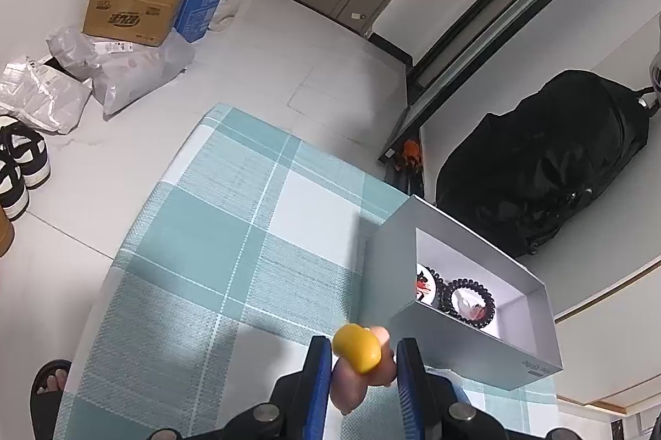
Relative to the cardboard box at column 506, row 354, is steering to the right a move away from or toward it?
Toward.
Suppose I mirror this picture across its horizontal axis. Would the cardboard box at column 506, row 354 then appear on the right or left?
Right.
